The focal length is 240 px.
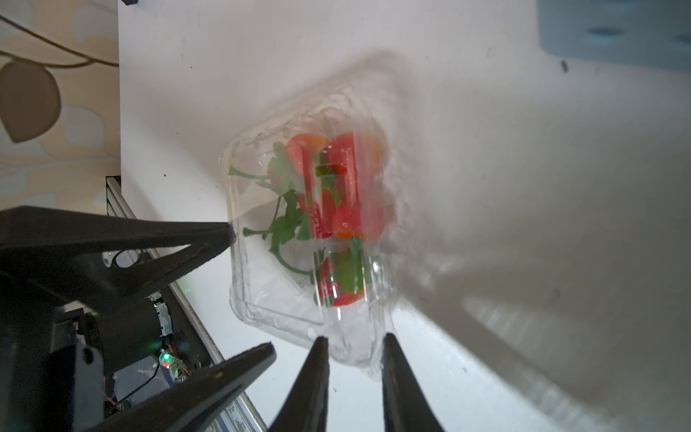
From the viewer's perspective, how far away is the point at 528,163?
0.081 m

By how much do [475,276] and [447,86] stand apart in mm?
69

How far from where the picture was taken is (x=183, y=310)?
289 mm

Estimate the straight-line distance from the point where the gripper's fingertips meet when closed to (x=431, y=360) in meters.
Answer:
0.042

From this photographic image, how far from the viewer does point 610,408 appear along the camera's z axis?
7.8 centimetres

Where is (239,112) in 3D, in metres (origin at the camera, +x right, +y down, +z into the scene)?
(-0.076, -0.066, 0.171)

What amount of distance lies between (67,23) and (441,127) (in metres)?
0.571

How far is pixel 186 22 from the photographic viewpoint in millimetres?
200

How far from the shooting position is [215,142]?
194 mm

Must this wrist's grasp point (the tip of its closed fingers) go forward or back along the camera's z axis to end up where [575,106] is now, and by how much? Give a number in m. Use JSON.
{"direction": "back", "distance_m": 0.022}

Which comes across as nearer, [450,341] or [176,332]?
[450,341]

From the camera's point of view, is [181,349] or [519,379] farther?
[181,349]

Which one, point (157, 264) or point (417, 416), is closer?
point (417, 416)

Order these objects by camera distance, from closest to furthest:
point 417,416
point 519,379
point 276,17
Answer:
point 417,416 → point 519,379 → point 276,17

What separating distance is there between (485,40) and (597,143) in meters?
0.046

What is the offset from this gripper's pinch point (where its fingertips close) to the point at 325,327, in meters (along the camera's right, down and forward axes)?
(-0.013, 0.010, 0.042)

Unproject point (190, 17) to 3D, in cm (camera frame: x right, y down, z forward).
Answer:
(-12.6, -14.8, 19.6)

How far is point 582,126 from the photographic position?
0.238 feet

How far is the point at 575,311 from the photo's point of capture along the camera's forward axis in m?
0.079

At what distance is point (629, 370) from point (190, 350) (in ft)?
1.091

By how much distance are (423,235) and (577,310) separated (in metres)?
0.054

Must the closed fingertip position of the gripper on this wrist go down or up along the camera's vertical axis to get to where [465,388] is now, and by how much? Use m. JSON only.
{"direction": "down", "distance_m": 0.019}

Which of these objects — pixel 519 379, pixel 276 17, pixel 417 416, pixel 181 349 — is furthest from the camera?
pixel 181 349

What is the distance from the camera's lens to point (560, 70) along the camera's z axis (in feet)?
0.241

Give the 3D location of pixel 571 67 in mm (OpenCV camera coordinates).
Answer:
(67, -41, 72)

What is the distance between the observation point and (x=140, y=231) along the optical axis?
113 mm
